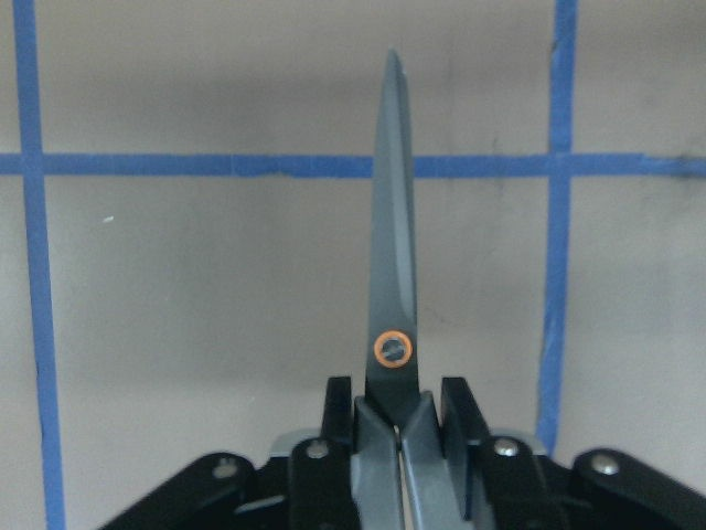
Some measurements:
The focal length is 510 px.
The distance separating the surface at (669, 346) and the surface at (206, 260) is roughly 8.4 inches.
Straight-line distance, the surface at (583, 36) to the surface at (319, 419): 8.3 inches.
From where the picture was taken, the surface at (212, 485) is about 4.0 inches away.
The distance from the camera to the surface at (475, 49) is 8.8 inches.
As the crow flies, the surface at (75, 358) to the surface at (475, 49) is 9.1 inches.
